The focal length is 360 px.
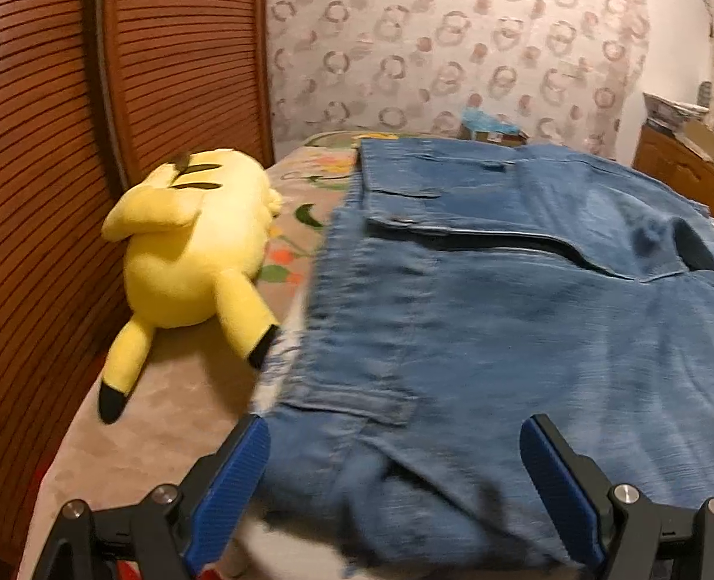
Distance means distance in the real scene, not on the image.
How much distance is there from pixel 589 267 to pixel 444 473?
16.1 cm

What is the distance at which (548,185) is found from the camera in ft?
1.026

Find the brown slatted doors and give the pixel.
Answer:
(46, 165)

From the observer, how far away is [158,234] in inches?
16.46

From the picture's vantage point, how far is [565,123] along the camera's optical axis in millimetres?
1729

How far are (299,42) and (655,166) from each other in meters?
2.216

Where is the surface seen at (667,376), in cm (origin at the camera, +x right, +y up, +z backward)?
(15.0, -3.9, -12.4)

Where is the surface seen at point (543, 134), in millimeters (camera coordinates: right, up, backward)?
(1075, 957, -1817)

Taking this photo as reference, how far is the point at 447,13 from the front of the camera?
1.511 meters

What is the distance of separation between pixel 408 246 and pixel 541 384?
0.336 feet

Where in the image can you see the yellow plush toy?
(193, 248)

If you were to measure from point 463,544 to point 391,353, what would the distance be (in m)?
0.089

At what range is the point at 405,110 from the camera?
1.907 m

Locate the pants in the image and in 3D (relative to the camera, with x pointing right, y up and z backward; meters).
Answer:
(546,342), at (0.088, -0.023, -0.151)

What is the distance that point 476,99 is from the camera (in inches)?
70.59

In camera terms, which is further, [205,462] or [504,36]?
[504,36]

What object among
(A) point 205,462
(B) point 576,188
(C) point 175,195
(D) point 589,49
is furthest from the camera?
(D) point 589,49

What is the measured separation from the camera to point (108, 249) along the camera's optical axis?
0.586 metres

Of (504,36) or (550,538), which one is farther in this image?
(504,36)

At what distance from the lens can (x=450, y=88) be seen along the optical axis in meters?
1.783
